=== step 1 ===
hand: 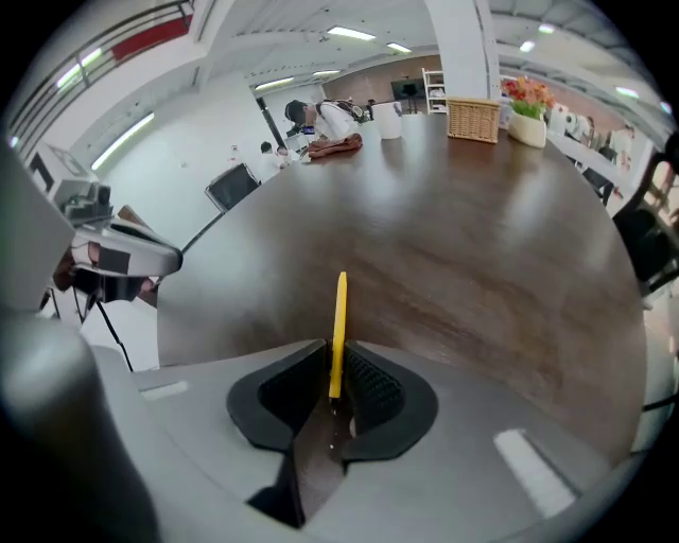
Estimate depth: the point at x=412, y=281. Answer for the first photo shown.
Approx. 114 millimetres

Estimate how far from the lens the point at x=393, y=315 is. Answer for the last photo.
Approx. 104 millimetres

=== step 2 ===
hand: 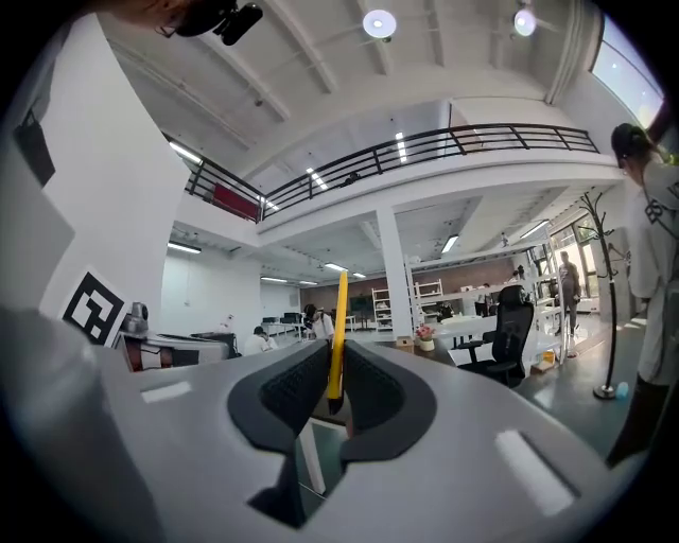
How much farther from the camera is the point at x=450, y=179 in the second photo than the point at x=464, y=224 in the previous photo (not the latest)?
1390 millimetres

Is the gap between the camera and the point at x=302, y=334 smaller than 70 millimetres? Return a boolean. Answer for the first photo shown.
False

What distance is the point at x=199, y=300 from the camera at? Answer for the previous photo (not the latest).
Approx. 183 millimetres

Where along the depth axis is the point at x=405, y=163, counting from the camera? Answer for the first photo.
Approx. 232 millimetres

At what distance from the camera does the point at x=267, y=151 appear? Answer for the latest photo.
Approx. 3333 millimetres

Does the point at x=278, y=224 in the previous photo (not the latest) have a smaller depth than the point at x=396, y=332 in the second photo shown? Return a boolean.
True

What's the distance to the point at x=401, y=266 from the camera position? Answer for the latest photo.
Approx. 1671 millimetres

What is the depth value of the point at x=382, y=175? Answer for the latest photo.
Approx. 1796 millimetres

